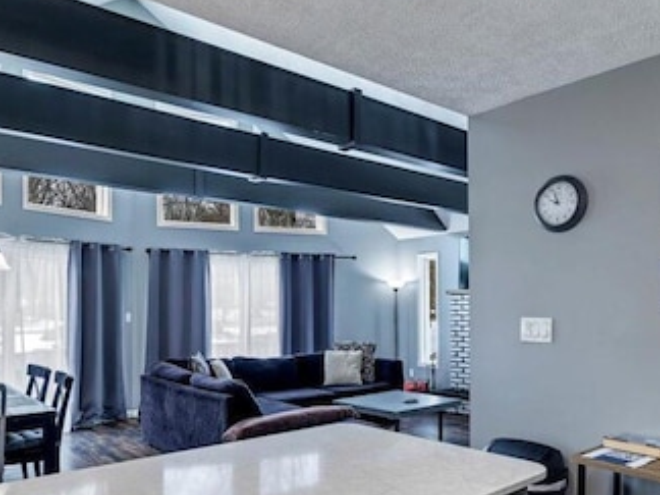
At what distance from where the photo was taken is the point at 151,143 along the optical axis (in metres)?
3.76

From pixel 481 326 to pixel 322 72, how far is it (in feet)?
7.71

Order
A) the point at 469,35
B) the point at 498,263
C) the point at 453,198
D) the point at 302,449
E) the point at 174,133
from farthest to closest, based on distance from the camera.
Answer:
the point at 453,198 → the point at 174,133 → the point at 498,263 → the point at 469,35 → the point at 302,449

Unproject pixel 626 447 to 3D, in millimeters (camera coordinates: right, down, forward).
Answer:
(1264, 851, 2273)

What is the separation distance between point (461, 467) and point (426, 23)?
1.62 meters

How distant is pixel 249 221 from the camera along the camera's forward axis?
8392 millimetres

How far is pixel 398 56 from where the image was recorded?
252 centimetres

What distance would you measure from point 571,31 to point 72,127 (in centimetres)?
261

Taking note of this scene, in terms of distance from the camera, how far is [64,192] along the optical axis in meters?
7.02

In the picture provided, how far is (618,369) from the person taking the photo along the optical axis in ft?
8.20

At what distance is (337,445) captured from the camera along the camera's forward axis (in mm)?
1889

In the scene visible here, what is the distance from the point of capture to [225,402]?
4.40 m

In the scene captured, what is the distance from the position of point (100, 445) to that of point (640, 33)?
5905 millimetres

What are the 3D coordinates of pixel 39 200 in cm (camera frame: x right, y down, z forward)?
(-327, -49, 679)

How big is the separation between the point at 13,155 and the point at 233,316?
4.15 meters

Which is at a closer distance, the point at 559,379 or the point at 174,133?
the point at 559,379

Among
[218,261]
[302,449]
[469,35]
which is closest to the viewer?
[302,449]

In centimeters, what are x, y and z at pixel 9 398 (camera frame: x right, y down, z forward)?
(-233, 112, 421)

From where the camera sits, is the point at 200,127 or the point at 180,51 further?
the point at 200,127

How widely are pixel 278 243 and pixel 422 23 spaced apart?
6510 mm

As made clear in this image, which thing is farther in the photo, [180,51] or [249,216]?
[249,216]

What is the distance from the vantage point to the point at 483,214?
124 inches

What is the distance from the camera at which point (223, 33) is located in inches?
188
